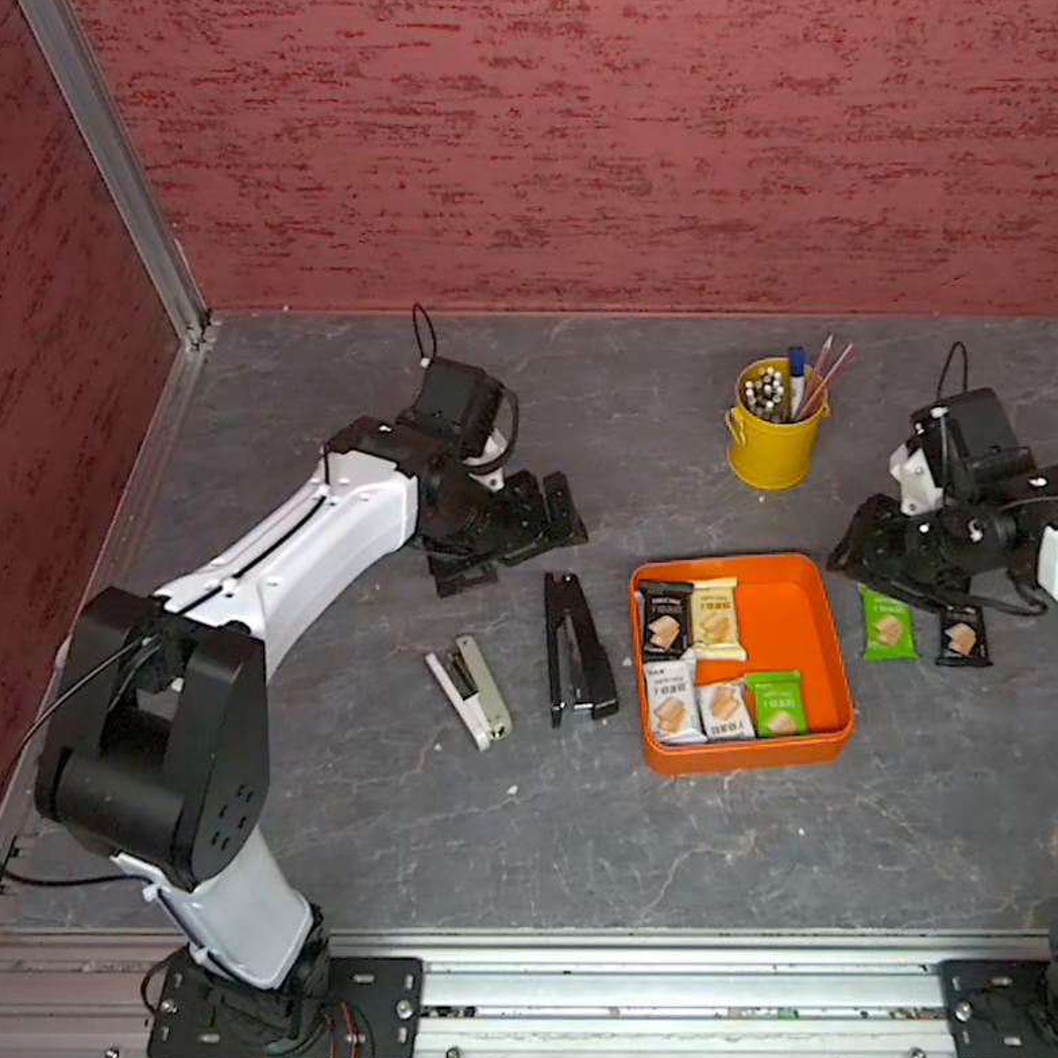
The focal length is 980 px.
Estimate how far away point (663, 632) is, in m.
0.930
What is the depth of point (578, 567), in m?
1.010
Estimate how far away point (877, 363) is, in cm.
120.0
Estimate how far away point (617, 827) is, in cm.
84.9
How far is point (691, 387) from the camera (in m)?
1.170
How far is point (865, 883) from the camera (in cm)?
82.2
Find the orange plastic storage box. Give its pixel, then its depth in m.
(740, 656), 0.940 m
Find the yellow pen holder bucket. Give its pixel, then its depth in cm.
(768, 455), 104.1 cm
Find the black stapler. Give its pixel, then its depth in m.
(580, 676), 0.913 m
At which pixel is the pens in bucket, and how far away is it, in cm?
(791, 394), 104.5 cm
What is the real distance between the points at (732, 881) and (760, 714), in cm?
14.4
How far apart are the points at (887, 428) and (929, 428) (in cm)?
42.2
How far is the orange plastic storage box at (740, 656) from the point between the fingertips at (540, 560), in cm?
21.8
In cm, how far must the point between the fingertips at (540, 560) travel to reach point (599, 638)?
10.9
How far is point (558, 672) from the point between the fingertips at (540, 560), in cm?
11.1
